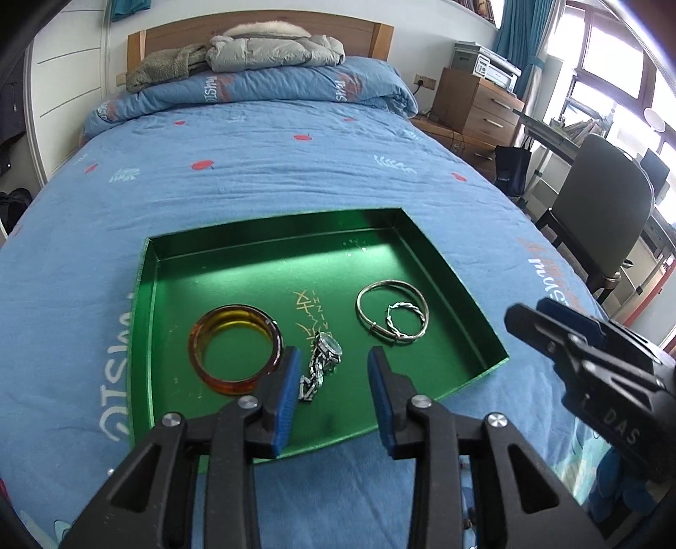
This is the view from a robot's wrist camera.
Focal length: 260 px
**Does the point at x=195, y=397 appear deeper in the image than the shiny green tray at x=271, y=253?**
No

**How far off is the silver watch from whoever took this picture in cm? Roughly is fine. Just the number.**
19

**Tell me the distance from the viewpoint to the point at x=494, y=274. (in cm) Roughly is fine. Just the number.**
31

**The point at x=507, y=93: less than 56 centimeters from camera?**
No

